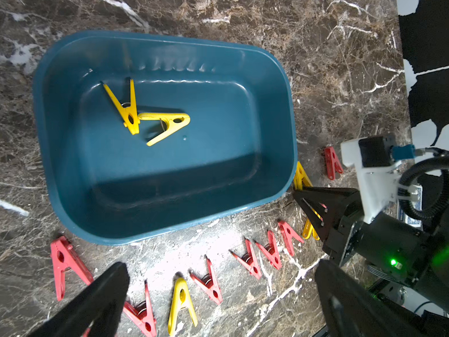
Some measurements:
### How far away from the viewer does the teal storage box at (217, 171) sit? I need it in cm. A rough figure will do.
Around 26 centimeters.

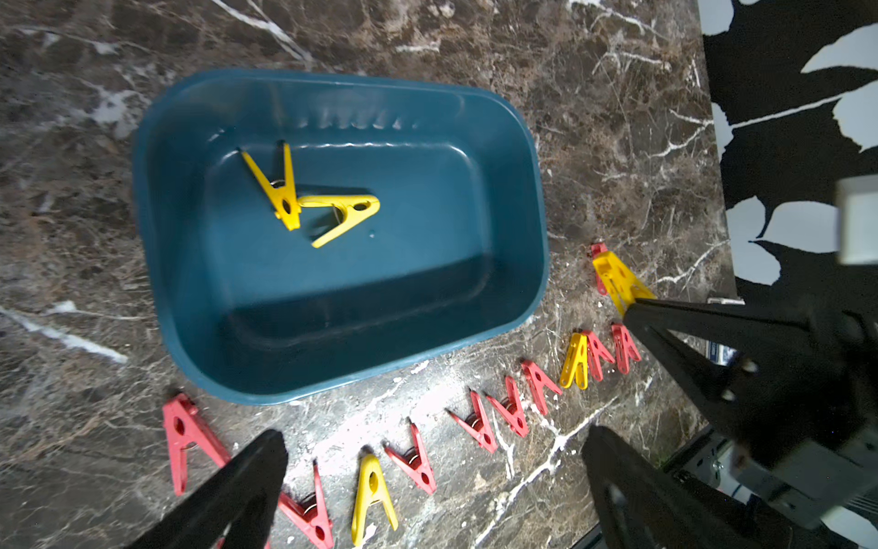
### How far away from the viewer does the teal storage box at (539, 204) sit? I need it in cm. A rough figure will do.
Around 24 centimeters.

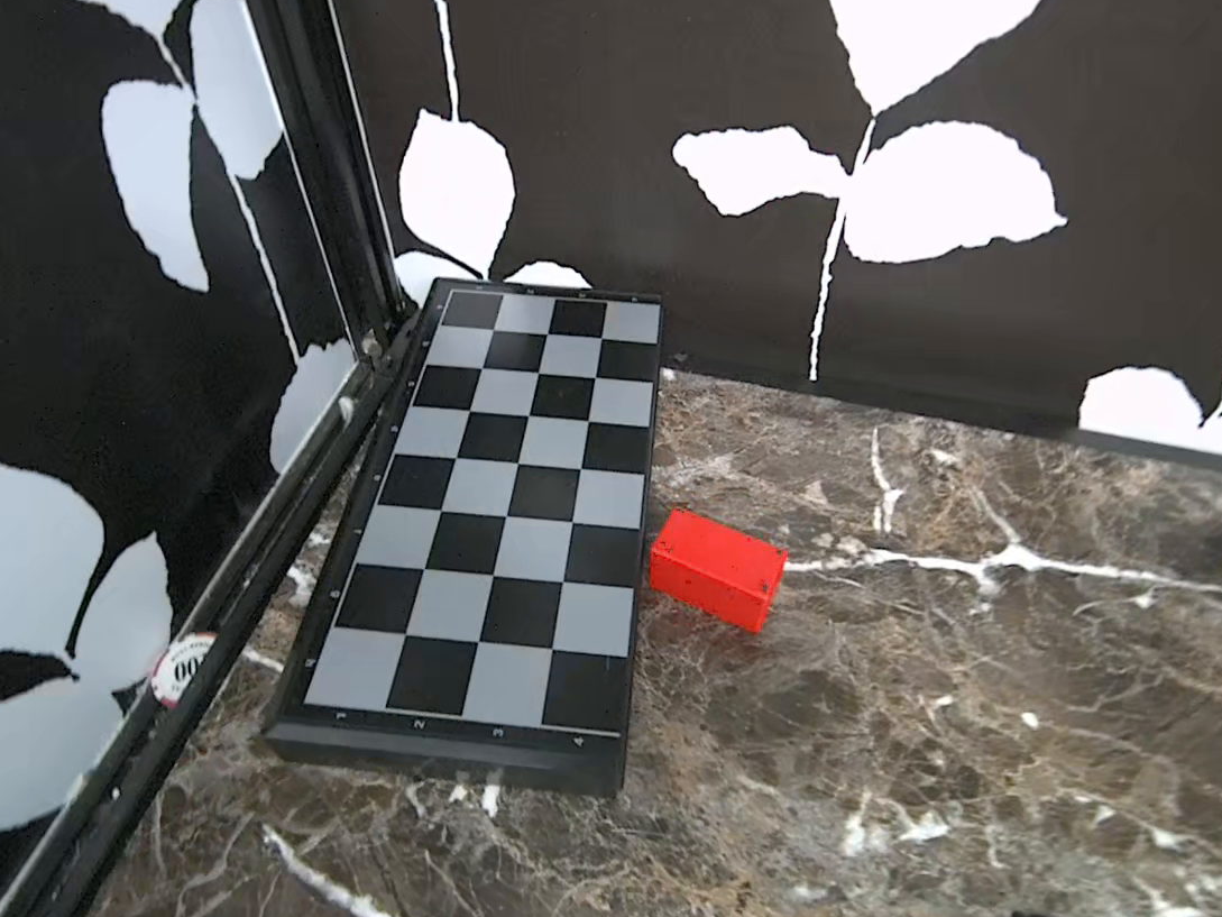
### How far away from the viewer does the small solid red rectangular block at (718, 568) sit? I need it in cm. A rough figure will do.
Around 34 centimeters.

